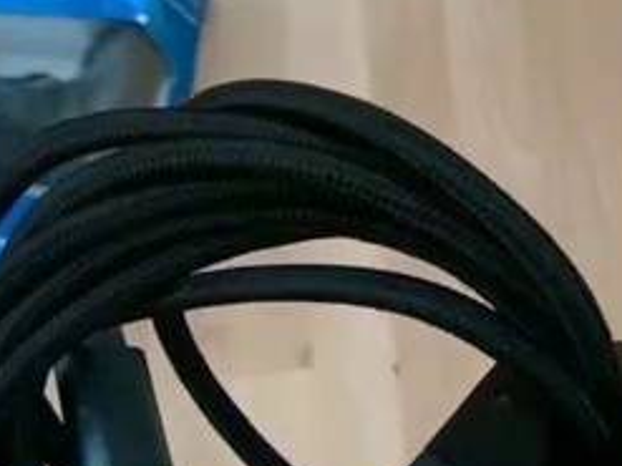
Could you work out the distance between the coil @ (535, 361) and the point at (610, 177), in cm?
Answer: 37.2
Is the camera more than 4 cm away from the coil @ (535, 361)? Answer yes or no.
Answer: yes
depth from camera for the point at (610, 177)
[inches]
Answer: 16.9
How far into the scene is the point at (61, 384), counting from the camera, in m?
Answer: 0.114
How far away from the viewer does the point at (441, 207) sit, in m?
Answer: 0.093
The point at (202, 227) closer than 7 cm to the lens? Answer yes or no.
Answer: no
